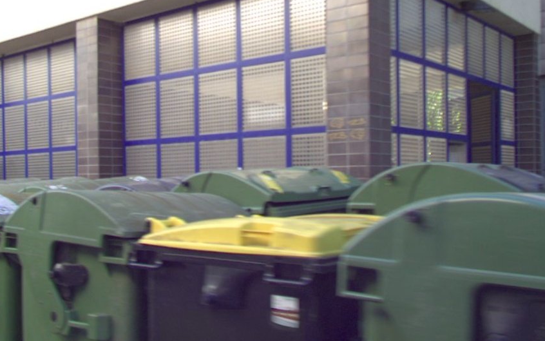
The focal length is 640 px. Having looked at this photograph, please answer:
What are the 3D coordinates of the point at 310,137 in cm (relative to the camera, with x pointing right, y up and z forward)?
(42, 37, 749)

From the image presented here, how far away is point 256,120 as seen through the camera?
797cm

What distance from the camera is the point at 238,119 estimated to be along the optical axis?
8.06m

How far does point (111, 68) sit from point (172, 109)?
4.10ft

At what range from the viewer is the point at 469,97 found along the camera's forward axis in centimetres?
944

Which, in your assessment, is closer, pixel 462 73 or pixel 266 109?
pixel 266 109

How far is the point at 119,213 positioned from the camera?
3.05 m

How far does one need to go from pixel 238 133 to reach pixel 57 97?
4.05 metres

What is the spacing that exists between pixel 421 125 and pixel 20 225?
228 inches

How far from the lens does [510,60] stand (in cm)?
1106

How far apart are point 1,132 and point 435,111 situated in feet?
25.6

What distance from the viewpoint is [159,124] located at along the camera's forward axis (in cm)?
895

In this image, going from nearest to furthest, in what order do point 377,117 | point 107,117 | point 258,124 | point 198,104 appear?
point 377,117
point 258,124
point 198,104
point 107,117

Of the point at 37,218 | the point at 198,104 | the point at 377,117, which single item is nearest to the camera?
the point at 37,218

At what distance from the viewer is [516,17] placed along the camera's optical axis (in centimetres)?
1022

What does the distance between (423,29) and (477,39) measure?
70.2 inches

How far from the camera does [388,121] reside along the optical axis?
673 centimetres

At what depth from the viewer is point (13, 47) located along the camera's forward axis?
1089 centimetres

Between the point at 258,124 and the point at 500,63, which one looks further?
the point at 500,63

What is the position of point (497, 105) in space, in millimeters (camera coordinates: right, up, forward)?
(3554, 1010, 10685)

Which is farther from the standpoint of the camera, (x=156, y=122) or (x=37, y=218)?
(x=156, y=122)

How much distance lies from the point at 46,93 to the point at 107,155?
240 centimetres

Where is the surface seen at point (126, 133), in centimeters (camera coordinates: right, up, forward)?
(-217, 54, 934)
